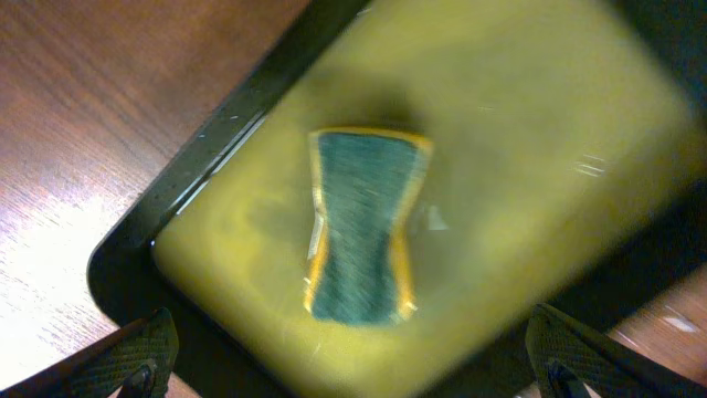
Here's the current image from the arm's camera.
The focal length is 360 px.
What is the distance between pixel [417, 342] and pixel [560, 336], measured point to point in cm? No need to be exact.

14 centimetres.

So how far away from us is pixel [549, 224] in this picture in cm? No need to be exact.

19 centimetres.

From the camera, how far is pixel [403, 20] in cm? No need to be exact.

17 centimetres.

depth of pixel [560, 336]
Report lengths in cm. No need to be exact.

8 centimetres.

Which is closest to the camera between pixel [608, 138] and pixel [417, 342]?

Pixel [608, 138].

